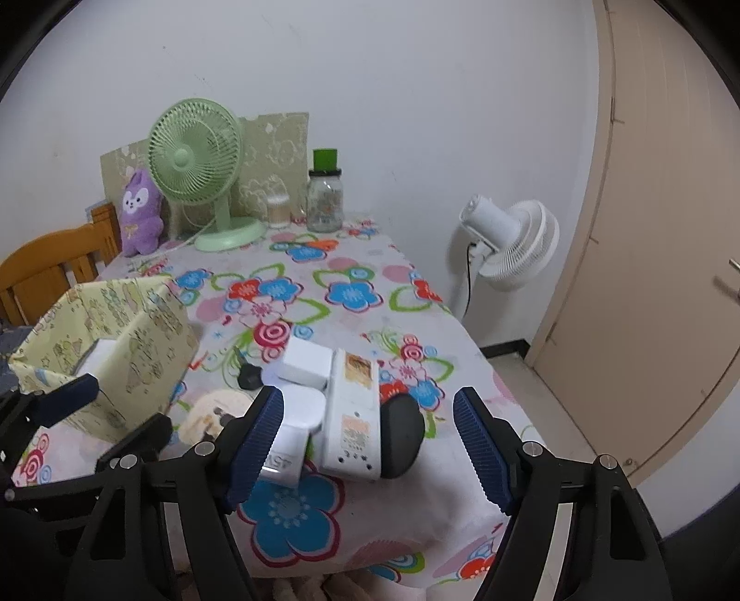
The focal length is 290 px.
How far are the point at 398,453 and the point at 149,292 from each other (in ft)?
0.965

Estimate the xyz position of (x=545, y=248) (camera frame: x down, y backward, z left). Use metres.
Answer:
(-0.166, -0.588, -0.439)

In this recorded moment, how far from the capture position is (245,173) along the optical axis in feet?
1.967

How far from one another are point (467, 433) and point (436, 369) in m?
0.202

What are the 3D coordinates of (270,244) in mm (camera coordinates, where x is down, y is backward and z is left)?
(-148, -552, 199)

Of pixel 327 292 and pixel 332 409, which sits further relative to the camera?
pixel 327 292

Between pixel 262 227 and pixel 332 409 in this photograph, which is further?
pixel 262 227

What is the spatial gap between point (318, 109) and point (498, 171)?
567mm

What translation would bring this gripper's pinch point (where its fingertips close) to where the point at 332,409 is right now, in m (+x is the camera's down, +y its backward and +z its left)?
(0.035, -0.083, 0.028)

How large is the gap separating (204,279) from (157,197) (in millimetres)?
326

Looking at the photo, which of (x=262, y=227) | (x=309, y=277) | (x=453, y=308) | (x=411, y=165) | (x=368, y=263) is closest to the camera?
(x=309, y=277)

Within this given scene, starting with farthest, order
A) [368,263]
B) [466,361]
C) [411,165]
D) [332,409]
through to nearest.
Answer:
[411,165]
[368,263]
[466,361]
[332,409]

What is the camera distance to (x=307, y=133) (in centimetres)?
58.3

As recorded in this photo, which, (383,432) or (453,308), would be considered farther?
(453,308)

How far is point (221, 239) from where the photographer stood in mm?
529

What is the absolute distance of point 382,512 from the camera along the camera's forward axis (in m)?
0.173

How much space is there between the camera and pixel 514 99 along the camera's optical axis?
1.949 feet

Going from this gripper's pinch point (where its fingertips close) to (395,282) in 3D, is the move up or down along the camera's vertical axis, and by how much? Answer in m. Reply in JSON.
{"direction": "up", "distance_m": 0.090}

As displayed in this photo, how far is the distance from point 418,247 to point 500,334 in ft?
2.145

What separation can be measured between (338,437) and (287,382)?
0.086 metres

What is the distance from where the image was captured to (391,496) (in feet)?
0.604

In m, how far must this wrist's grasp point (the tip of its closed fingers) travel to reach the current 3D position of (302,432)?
0.099

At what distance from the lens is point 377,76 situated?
52.1 cm

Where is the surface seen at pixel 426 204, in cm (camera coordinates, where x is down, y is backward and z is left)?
(-32.7, -77.2, -17.2)

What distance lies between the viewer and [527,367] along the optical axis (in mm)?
1309

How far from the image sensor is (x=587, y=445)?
2.962 feet

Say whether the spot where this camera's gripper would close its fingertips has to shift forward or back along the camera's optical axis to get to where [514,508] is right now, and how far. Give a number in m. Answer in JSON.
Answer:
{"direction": "back", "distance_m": 0.073}
